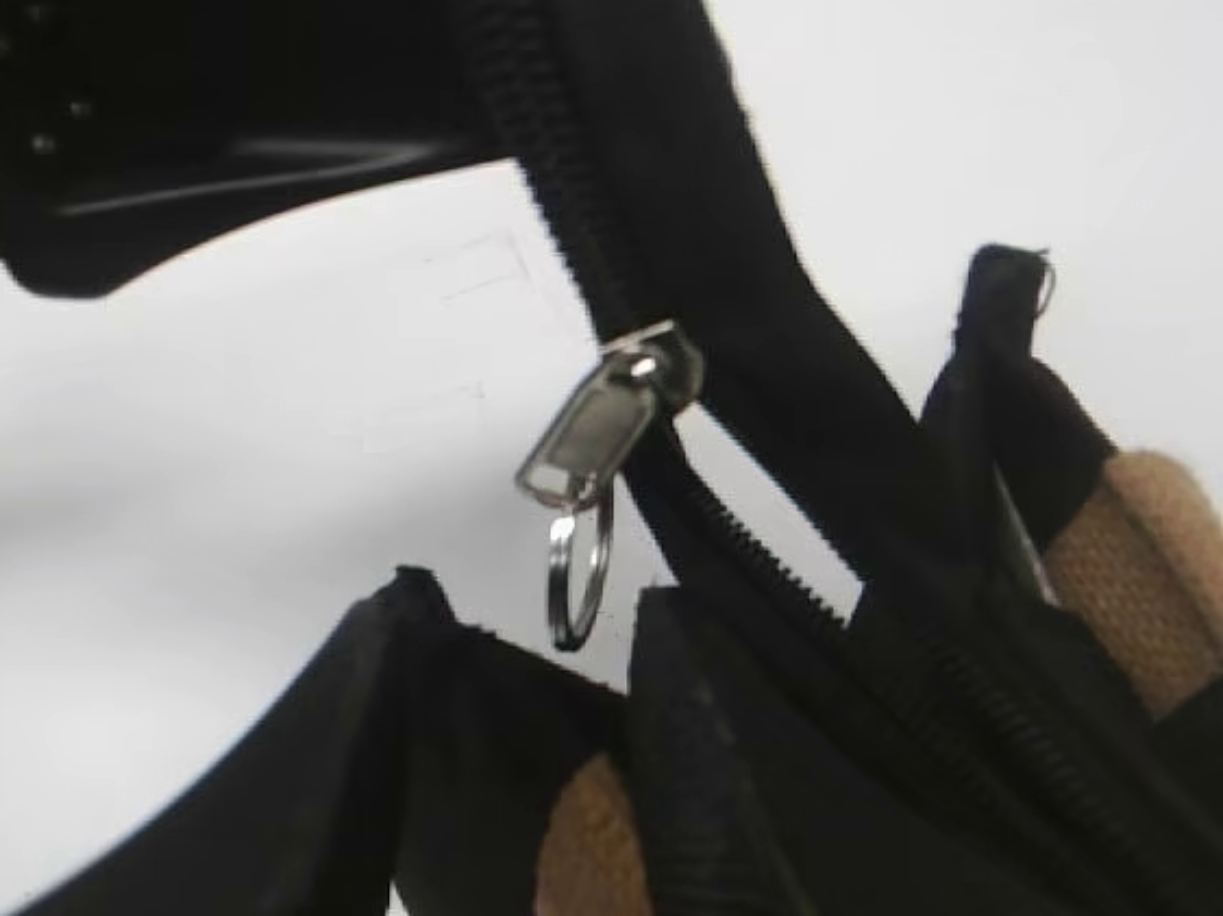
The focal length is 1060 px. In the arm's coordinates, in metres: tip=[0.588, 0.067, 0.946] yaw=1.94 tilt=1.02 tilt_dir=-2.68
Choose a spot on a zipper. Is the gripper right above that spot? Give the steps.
Zipper: pixel (1176, 904)
Going straight down, the gripper lands at: (521, 687)
Gap right in the picture ~ 0.059 m
Gap up in the picture ~ -0.027 m
Picture right, in the arm's axes = (cos(yaw), sin(yaw)) = (cos(1.94), sin(1.94)) = (-0.361, 0.933)
Picture up, in the arm's axes = (-sin(yaw), cos(yaw)) = (-0.933, -0.361)
Move = gap right * picture right + gap up * picture up = 0.059 * (-0.361, 0.933) + (-0.027) * (-0.933, -0.361) = (0.004, 0.065) m
Target = tip + move = (0.588, 0.067) + (0.004, 0.065) = (0.592, 0.132) m
Length of the move = sqrt(0.004**2 + 0.065**2) = 0.065 m
Lined up (within 0.02 m)? 0.065 >= 0.02, so no
